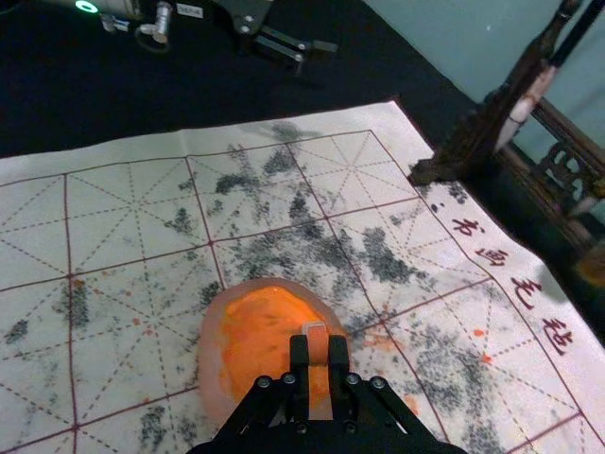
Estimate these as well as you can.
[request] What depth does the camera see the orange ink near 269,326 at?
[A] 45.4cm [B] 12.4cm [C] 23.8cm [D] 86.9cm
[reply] [C]
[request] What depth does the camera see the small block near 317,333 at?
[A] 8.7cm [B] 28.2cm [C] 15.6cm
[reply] [C]
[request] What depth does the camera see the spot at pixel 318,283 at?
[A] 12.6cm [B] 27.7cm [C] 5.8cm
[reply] [B]
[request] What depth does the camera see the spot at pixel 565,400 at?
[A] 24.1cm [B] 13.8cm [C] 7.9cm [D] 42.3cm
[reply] [A]
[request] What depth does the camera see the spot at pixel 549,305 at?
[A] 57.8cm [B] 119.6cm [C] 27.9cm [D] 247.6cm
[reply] [C]
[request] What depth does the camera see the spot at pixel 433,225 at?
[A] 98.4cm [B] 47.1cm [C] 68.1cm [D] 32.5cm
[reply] [D]
